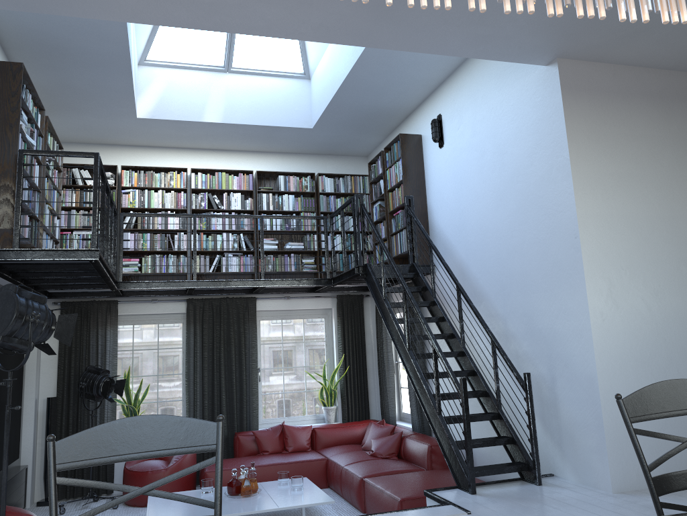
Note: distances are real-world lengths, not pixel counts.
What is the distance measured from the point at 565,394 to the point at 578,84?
97.7 inches

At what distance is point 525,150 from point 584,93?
67cm

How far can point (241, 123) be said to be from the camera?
7.69 m

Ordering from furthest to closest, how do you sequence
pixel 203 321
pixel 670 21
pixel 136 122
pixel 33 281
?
1. pixel 203 321
2. pixel 136 122
3. pixel 33 281
4. pixel 670 21

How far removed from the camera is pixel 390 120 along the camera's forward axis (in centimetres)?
782

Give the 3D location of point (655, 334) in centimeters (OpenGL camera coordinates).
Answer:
(239, -77, -455)

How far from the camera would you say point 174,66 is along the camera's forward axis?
24.8ft

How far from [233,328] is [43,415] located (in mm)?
2507

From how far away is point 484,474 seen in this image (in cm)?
455

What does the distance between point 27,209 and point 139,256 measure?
2647 millimetres

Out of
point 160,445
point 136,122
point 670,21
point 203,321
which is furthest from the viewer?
point 203,321

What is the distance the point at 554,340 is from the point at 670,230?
1287 millimetres

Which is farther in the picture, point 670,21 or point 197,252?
point 197,252

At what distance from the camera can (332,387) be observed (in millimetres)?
8298

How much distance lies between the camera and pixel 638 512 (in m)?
3.70

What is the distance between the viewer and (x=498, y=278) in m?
5.62

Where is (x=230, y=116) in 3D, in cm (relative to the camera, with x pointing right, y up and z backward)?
(-146, 151, -766)

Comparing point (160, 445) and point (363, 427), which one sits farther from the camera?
point (363, 427)

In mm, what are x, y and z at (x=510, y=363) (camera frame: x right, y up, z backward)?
(1375, -1063, -4904)

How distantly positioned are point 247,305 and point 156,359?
1.39 metres

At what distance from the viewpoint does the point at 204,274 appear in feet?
26.4

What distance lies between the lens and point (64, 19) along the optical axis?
514 cm
